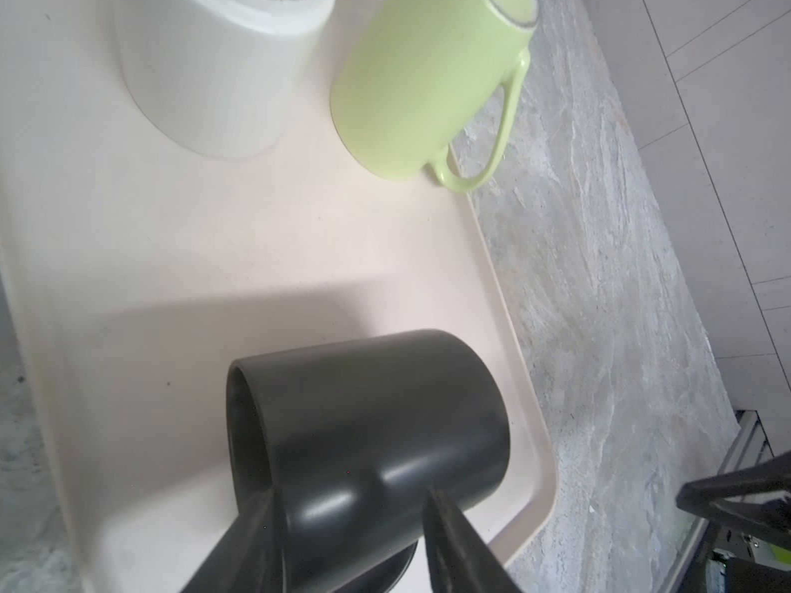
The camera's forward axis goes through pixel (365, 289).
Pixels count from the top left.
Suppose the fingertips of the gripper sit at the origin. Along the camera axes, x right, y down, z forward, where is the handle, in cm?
(8.1, -14.0, 15.3)
